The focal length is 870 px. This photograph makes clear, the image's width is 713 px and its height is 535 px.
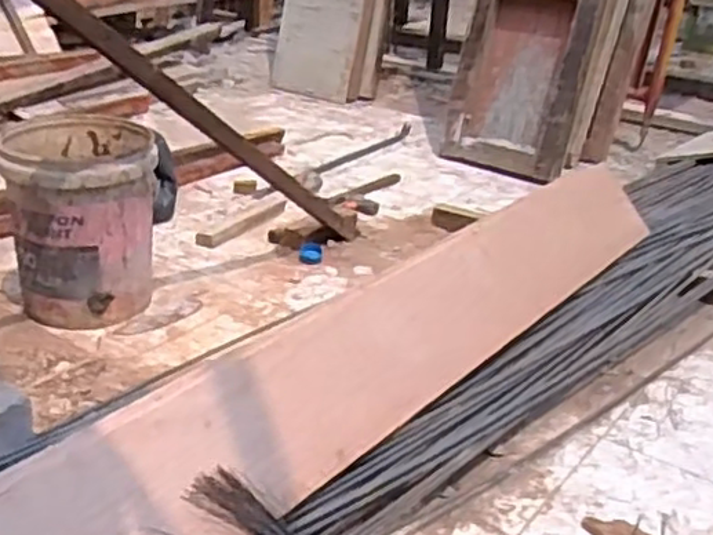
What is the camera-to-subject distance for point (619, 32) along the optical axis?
266.9 cm

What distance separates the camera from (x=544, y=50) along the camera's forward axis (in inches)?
103.21

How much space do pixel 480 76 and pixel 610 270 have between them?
1091 millimetres

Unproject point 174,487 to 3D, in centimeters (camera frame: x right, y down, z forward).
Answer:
(-21.6, 26.1, 101.8)

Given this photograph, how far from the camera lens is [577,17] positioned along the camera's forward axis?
254.3 cm

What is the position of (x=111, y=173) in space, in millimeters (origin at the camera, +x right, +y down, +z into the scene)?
(-465, -179, 1622)

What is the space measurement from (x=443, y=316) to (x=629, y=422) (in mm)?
394

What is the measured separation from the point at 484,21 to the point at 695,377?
56.49 inches

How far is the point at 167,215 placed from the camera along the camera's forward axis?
224.2 cm

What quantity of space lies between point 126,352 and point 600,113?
5.732 ft

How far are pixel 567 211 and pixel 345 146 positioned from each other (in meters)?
1.091

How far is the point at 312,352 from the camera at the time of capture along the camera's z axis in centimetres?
124.9

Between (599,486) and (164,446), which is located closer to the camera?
(164,446)

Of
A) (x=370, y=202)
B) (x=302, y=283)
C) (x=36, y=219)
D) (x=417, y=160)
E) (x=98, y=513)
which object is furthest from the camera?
(x=417, y=160)

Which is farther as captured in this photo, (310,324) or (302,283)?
(302,283)

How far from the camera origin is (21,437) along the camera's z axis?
4.383 ft

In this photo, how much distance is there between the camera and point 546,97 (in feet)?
8.619

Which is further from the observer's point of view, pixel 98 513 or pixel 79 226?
pixel 79 226

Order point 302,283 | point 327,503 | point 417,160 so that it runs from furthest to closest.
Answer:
1. point 417,160
2. point 302,283
3. point 327,503

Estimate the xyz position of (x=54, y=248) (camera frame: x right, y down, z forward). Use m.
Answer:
(-0.579, -0.036, 1.638)

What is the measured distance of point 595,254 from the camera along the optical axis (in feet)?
6.019

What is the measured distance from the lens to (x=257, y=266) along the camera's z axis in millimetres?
2034

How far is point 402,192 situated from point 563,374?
105.9 centimetres
